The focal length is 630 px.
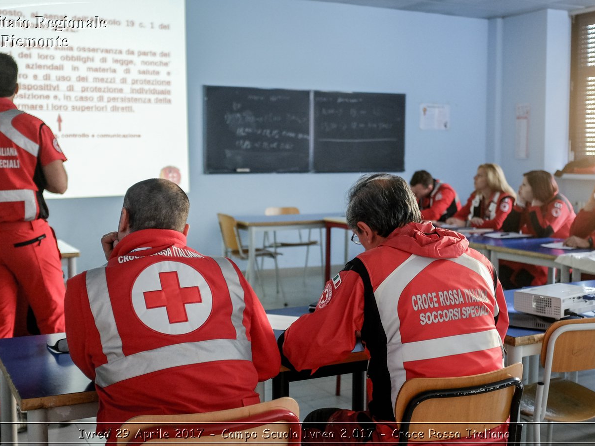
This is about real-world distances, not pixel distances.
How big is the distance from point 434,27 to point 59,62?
4170 mm

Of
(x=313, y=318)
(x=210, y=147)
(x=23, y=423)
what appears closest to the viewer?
(x=313, y=318)

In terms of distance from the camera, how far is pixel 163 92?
18.2 feet

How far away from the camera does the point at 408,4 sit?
21.9ft

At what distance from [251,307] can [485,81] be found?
6.83m

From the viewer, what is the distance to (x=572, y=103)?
23.2 ft

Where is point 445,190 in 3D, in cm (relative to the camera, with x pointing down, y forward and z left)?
(-28, 537, -125)

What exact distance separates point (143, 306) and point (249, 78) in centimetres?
514

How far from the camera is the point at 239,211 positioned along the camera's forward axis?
248 inches

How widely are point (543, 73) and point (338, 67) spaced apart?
89.4 inches

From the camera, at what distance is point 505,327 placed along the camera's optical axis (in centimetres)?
177

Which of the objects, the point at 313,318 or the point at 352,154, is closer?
the point at 313,318

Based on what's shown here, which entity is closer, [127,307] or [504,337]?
[127,307]

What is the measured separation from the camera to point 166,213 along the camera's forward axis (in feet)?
4.80

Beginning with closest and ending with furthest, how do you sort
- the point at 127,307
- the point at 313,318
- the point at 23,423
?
the point at 127,307 < the point at 313,318 < the point at 23,423

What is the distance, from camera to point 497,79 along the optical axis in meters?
7.47

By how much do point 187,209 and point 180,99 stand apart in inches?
172

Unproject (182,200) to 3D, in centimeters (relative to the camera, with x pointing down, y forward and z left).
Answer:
(-5, 150, 27)

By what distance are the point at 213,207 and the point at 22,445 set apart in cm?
389

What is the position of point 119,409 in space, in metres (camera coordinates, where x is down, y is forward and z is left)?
(0.39, 1.33, 0.37)

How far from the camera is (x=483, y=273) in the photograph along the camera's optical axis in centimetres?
158

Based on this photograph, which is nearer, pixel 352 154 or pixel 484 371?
pixel 484 371

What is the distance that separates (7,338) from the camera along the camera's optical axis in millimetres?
1846
